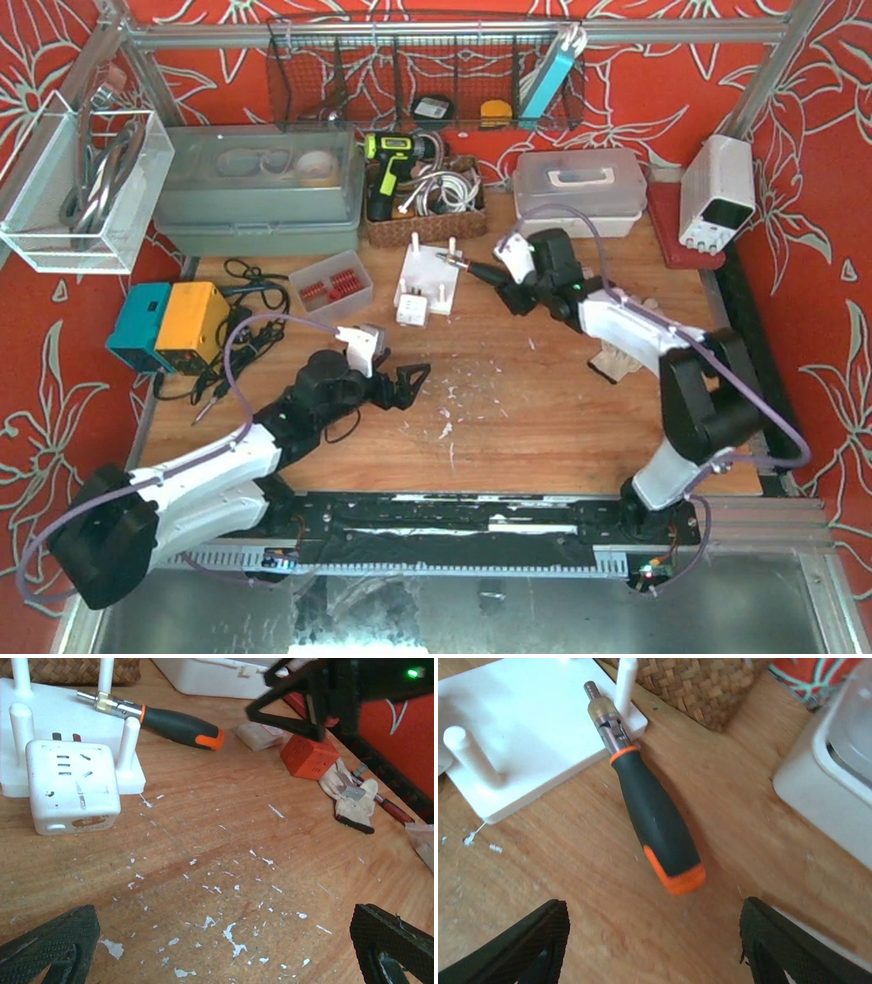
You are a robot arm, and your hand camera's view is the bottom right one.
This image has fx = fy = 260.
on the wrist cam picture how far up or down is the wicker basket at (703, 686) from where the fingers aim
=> Roughly 7.3 centimetres up.
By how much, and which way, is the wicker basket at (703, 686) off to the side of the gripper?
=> Should be 3.9 centimetres right.
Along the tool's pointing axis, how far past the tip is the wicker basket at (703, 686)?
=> The wicker basket at (703, 686): 18.2 centimetres.
